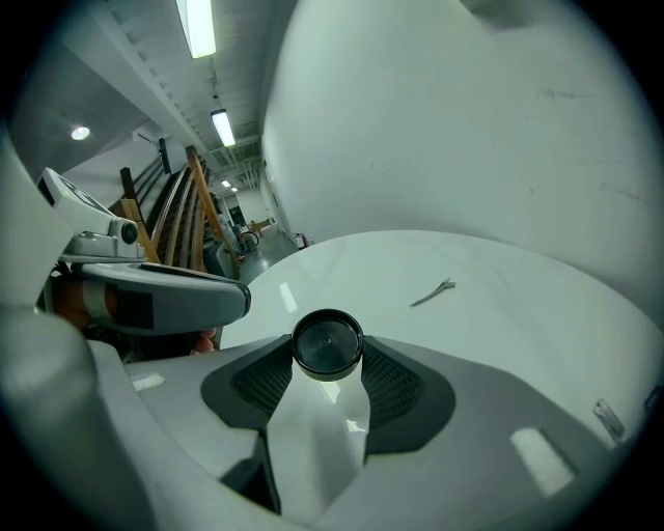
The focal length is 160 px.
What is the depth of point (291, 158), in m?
1.33
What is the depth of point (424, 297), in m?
0.21
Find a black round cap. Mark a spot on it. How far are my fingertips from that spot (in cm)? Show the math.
Where the fingertips would meet: at (321, 336), depth ≈ 10.7 cm
Black round cap: at (327, 341), depth ≈ 9.0 cm
Ahead = object depth - fingertip depth = 9.0 - 10.7 = -1.7 cm
Right of the fingertips ≈ 0.5 cm
Down from the fingertips ≈ -0.5 cm
Distance = √(ahead² + right² + down²) = √((-1.7)² + 0.5² + (-0.5)²) = 1.8 cm
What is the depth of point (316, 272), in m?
0.36
